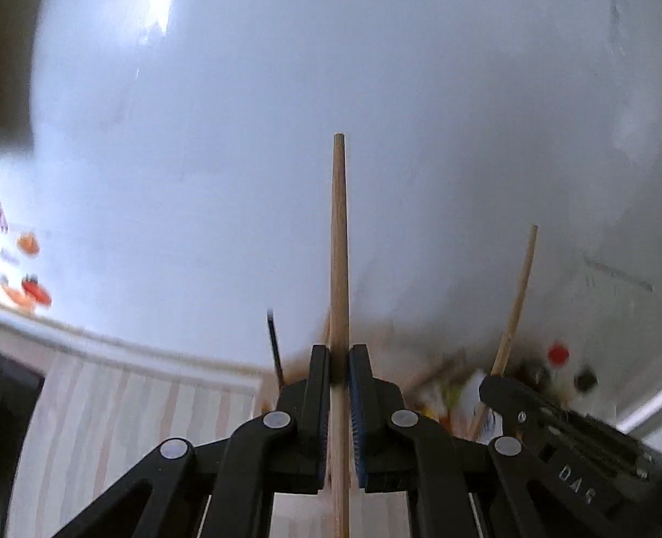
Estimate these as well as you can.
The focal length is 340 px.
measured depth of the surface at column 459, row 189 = 27.1 cm.
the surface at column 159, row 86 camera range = 20.0 cm.
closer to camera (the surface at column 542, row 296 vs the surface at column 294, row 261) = The surface at column 294, row 261.
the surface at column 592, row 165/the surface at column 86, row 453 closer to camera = The surface at column 592, row 165.
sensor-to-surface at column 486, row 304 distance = 37.0 cm.
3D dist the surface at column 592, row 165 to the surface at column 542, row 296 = 18.3 cm.
